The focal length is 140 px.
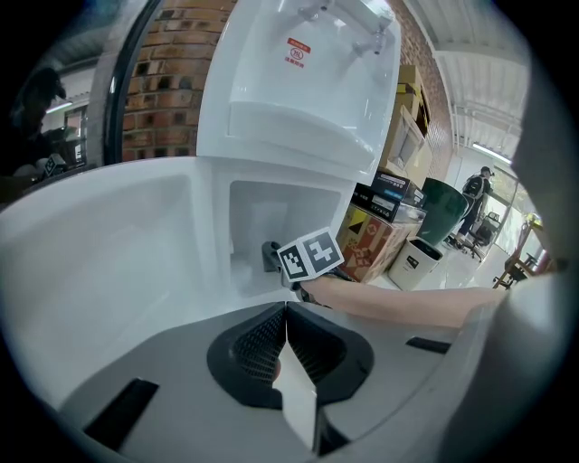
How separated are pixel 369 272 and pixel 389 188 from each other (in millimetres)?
324

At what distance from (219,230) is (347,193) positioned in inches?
10.59

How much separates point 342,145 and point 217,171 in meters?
0.159

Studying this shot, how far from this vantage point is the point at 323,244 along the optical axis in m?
0.208

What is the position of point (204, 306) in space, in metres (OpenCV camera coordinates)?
(-0.171, 0.156, 0.227)

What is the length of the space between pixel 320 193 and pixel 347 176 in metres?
0.124

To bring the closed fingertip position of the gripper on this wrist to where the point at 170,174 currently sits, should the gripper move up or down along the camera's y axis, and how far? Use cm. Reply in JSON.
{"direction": "up", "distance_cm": 10.4}

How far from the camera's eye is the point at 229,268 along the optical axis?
25.0 cm

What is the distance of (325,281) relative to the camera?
0.213 metres

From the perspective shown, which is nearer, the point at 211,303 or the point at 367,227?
the point at 211,303

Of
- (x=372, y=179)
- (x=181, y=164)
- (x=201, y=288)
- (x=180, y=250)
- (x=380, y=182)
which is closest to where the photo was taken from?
(x=181, y=164)

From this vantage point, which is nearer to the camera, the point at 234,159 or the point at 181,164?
the point at 181,164

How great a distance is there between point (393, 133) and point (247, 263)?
2.099 ft

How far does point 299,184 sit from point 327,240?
103mm

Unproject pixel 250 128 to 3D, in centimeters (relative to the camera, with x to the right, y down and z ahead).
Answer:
(-3.9, -9.8, 11.3)

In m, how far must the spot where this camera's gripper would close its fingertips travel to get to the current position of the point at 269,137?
0.152

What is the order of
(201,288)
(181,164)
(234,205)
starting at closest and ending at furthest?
1. (181,164)
2. (201,288)
3. (234,205)

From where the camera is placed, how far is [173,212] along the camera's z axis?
0.407ft

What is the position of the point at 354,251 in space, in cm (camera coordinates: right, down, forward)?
(25.2, 9.0, 50.2)

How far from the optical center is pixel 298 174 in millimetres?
204

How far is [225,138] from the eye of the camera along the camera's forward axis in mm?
113

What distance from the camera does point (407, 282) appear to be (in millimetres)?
539

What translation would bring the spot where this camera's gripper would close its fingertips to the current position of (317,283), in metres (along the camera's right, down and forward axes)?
(0.038, 0.038, 0.107)

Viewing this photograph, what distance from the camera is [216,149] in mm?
115

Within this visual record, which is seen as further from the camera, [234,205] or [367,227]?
[367,227]

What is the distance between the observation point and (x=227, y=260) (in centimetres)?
24.0

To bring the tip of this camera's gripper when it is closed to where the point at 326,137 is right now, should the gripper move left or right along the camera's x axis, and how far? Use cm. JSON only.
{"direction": "right", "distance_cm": 3.3}
